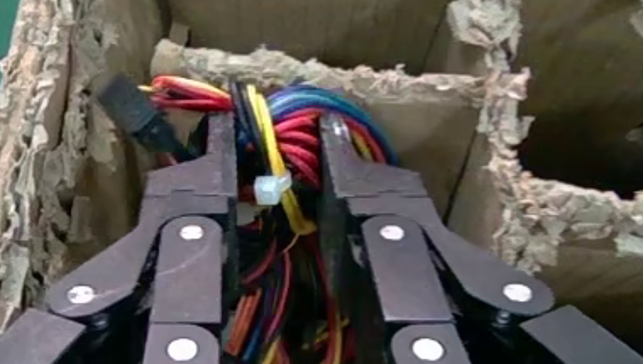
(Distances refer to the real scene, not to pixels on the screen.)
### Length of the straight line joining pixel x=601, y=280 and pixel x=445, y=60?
7.1 cm.

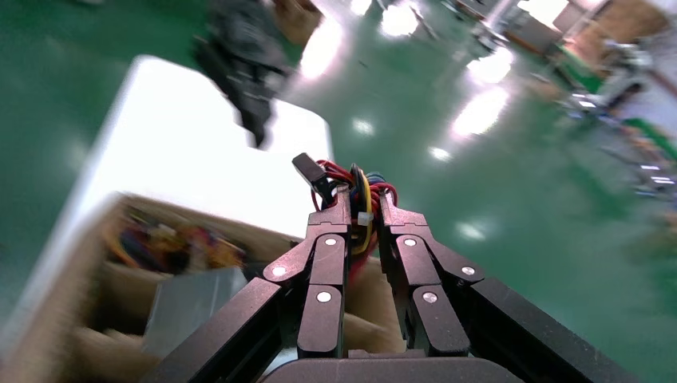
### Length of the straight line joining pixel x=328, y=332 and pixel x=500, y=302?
4.4 cm.

